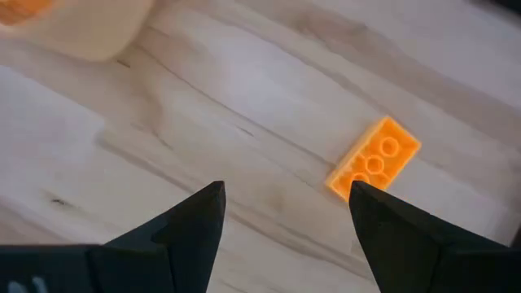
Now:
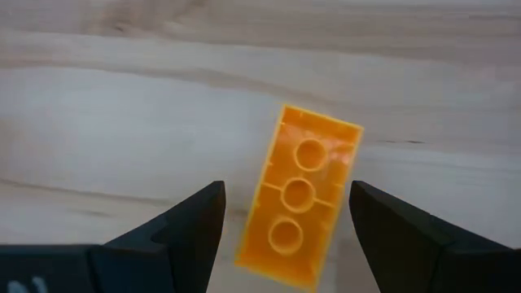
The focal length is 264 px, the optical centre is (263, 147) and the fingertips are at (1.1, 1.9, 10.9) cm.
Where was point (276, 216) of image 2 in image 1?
[359, 171]
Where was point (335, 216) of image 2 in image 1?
[387, 184]
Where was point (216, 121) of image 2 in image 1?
[334, 108]
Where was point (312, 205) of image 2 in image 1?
[378, 173]
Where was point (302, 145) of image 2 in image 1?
[385, 140]
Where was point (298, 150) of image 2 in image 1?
[383, 142]
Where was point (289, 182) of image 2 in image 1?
[372, 157]
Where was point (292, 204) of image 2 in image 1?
[369, 169]
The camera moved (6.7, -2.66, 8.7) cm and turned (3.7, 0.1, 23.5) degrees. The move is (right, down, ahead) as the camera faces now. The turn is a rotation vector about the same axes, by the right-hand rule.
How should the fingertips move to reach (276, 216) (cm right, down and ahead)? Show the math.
In image 1: (359, 171)
Lens distortion: small
With the camera's turn undone = (359, 171) rotated by (-3.7, -0.1, -23.5) degrees = (364, 147)
Disparity in x = 364 − 276 = 88 px
Pixels from centre = 364 − 263 = 101 px
Depth = (focal length × move right − pixels from centre × move ahead) ÷ disparity = (264 × 6.7 − 101 × 8.7) ÷ 88 = (1768.8 − 878.7) ÷ 88 = 890.1 ÷ 88 = 10.1 cm
Right of the camera = (x − centre x) × depth ÷ focal length = (276 − 263) × 10.1 ÷ 264 = 0.5 cm
Down from the camera = (y − centre y) × depth ÷ focal length = (216 − 147) × 10.1 ÷ 264 = 2.6 cm
Offset = (right, down, depth) − fingertips = (0.5, 2.6, 10.1) − (1.1, 1.9, 10.9) = (-0.6, 0.7, -0.8) cm
Between the fingers? yes
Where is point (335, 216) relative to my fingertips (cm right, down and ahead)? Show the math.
In image 1: (387, 184)
Lens distortion: small
With the camera's turn undone = (387, 184) rotated by (-3.7, -0.1, -23.5) degrees = (395, 148)
Disparity in y = 148 − 216 = -68 px
Pixels from centre = 148 − 147 = 1 px
Depth = (focal length × move down − pixels from centre × move ahead) ÷ disparity = (264 × (-2.66) − 1 × 8.7) ÷ (-68) = (-702.24 − 8.7) ÷ (-68) = -710.94 ÷ (-68) = 10.5 cm
Right of the camera = (x − centre x) × depth ÷ focal length = (335 − 263) × 10.5 ÷ 264 = 2.9 cm
Down from the camera = (y − centre y) × depth ÷ focal length = (216 − 147) × 10.5 ÷ 264 = 2.7 cm
Offset = (right, down, depth) − fingertips = (2.9, 2.7, 10.5) − (1.1, 1.9, 10.9) = (1.8, 0.8, -0.4) cm
Between the fingers? yes
